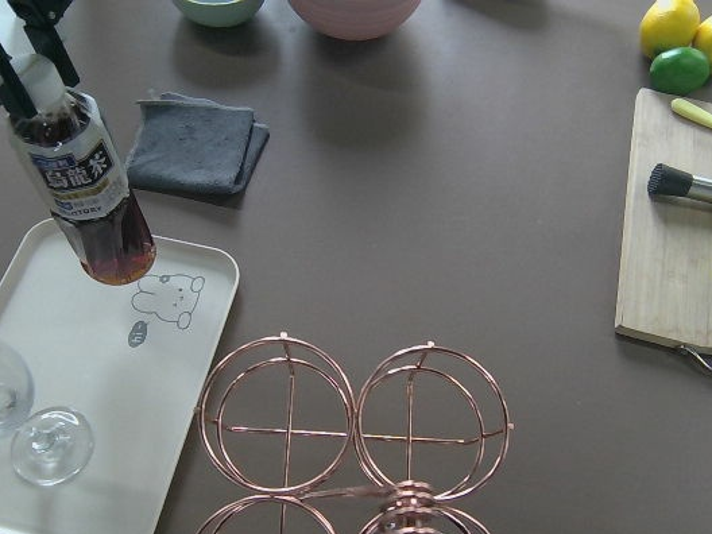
[request] how wide would u say the bottle is
Give it in inches.
[reply] 2.3
